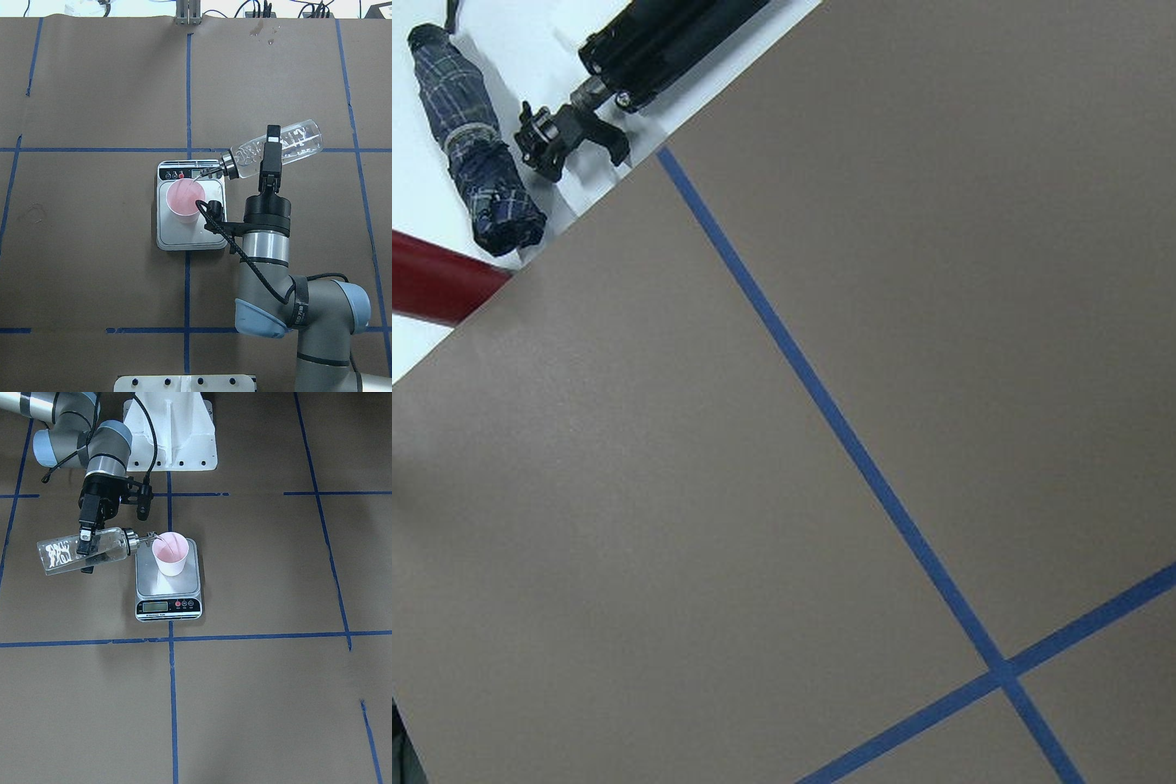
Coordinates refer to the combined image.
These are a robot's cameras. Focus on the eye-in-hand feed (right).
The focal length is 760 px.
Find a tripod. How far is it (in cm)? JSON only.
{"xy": [667, 40], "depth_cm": 61.3}
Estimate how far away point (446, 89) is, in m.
0.682
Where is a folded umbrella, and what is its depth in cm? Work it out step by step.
Location: (470, 138)
Edges: (442, 149), (499, 126)
Span in the image = sqrt((499 - 442)^2 + (149 - 126)^2) = 61 px
True span ≈ 5.4 cm
Depth = focal length * true span / span in the image = 760 * 5.4 / 61 = 67.3 cm
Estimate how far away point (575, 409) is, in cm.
53.8
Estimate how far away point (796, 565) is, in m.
0.469
